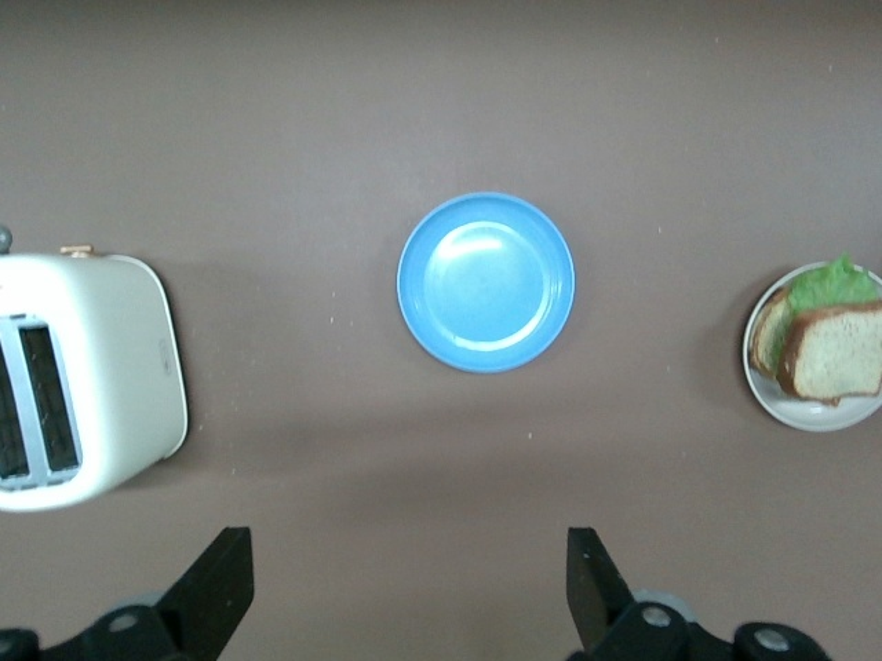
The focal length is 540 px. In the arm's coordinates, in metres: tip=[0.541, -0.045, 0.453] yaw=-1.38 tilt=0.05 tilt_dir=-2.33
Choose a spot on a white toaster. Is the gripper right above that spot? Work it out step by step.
White toaster: pixel (93, 400)
Where the gripper would land: (425, 343)
Offset right in the image: about -0.283 m
Offset up in the image: about -0.023 m
Image right, in the arm's axes = (cos(yaw), sin(yaw)) = (cos(-1.38), sin(-1.38)) = (0.190, -0.982)
Image up, in the arm's axes = (-sin(yaw), cos(yaw)) = (0.982, 0.190)
Move = offset right * image right + offset up * image up = -0.283 * (0.190, -0.982) + (-0.023) * (0.982, 0.190) = (-0.076, 0.274) m
Target = tip + move = (0.541, -0.045) + (-0.076, 0.274) = (0.465, 0.229) m
Length of the move = sqrt((-0.076)^2 + 0.274^2) = 0.284 m
Lined up (within 0.02 m)? 0.284 >= 0.02, so no
